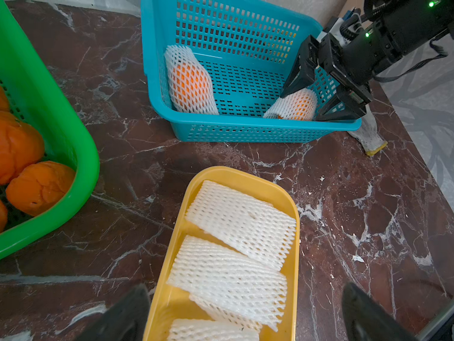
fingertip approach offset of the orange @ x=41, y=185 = 115 mm
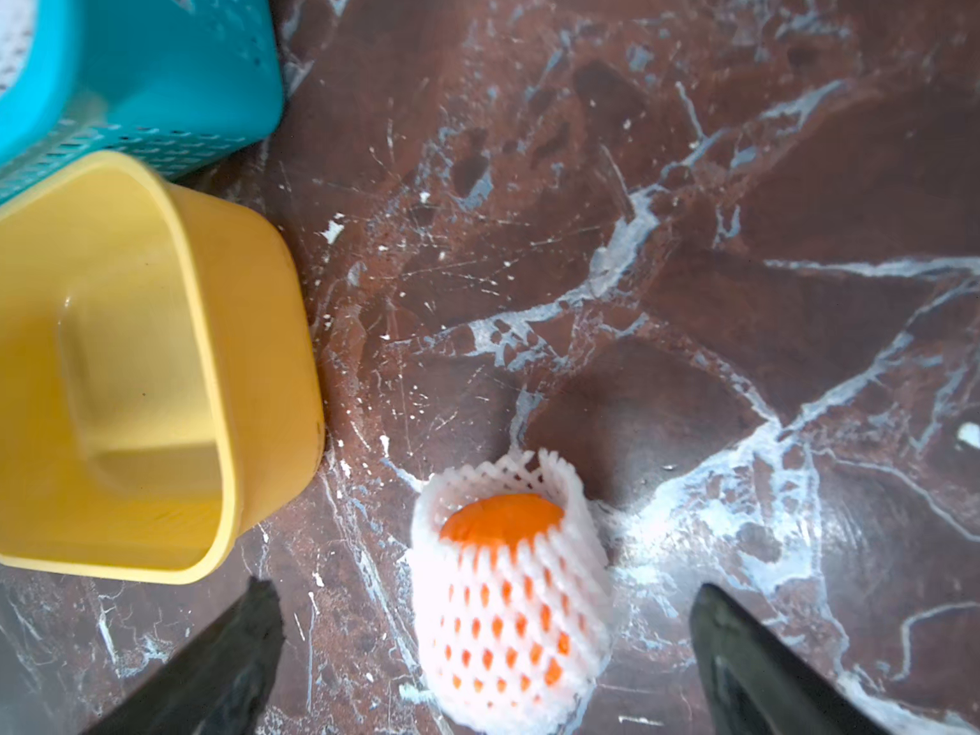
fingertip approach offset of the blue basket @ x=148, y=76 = 102 mm
